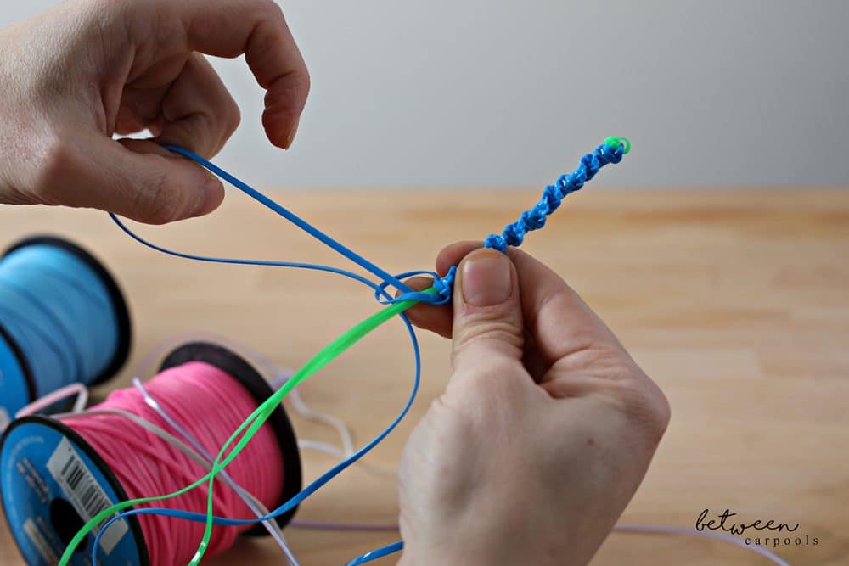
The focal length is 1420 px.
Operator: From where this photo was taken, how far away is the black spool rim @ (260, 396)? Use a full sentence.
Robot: The camera sees the black spool rim @ (260, 396) at a depth of 0.511m.
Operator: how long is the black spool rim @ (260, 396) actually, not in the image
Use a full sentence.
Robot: Tip to tip, the black spool rim @ (260, 396) measures about 0.068m.
